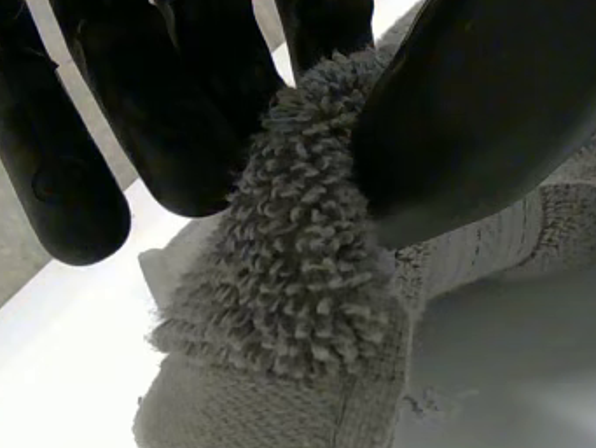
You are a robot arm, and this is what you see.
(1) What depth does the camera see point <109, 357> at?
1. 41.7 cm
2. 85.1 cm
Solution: 1.
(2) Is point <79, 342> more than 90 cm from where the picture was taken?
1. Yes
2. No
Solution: 2.
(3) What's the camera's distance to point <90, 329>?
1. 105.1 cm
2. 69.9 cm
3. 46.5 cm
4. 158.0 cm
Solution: 3.
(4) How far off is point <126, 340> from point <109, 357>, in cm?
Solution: 1.5 cm
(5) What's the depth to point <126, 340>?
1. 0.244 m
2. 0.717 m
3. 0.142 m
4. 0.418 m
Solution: 4.
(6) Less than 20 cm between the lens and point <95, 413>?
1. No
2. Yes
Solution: 1.
